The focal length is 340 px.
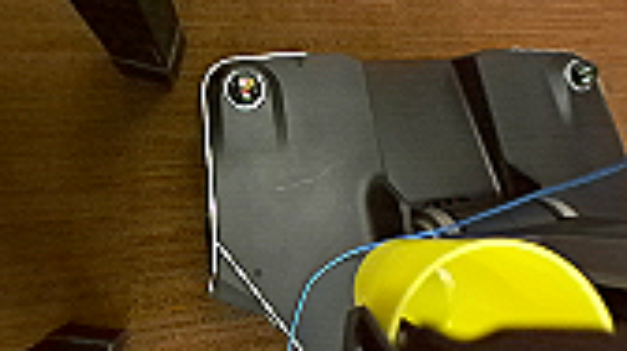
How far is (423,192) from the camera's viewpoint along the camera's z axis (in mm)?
492

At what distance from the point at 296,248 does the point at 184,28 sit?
2.089 feet

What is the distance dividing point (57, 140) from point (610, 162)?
965 millimetres

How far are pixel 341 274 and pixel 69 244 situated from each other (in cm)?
54.1

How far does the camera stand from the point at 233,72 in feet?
1.465

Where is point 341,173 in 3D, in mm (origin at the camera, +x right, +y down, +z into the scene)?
(37, -3, 445)

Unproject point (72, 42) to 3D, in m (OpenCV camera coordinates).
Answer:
(-0.481, -0.266, 0.676)

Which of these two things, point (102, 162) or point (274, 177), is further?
point (102, 162)

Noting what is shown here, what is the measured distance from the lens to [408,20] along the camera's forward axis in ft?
2.703

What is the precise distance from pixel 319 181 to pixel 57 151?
535 millimetres

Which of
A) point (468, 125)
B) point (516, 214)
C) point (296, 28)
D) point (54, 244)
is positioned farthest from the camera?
point (296, 28)

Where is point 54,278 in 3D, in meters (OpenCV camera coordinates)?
(-0.485, 0.192, 0.632)

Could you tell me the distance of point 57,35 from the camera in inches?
26.52

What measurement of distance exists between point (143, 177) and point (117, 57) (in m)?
0.258

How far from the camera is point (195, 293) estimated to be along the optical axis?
694 millimetres

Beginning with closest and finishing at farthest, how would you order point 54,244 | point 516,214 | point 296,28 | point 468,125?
point 516,214 → point 468,125 → point 54,244 → point 296,28

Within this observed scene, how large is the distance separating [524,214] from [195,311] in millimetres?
603

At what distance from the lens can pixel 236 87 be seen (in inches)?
17.30

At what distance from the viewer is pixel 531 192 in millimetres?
481

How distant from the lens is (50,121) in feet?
2.115

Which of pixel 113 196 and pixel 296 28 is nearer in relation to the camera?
pixel 113 196

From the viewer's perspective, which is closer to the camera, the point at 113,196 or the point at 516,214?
the point at 516,214

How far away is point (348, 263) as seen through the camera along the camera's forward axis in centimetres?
41.0
